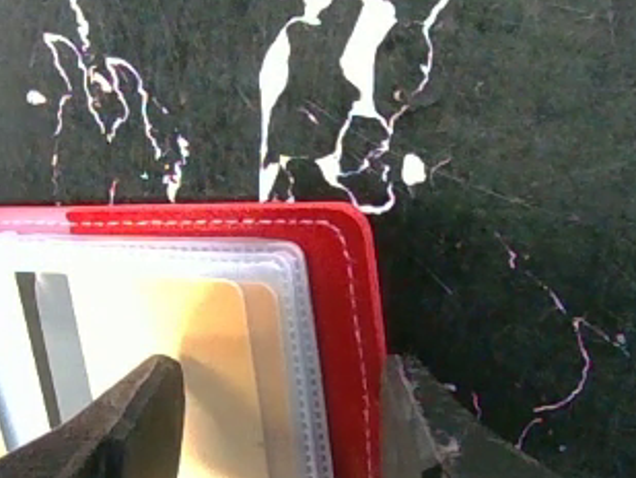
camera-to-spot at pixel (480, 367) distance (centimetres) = 14.5
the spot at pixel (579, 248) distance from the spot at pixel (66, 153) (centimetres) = 9.3
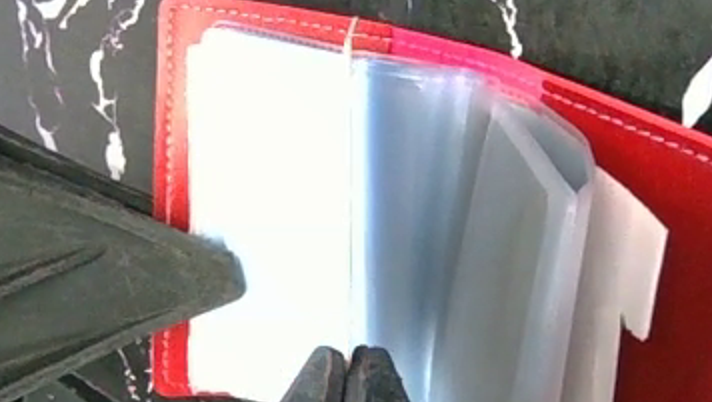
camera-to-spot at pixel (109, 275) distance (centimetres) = 20.3
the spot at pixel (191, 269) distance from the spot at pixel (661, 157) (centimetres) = 11.2
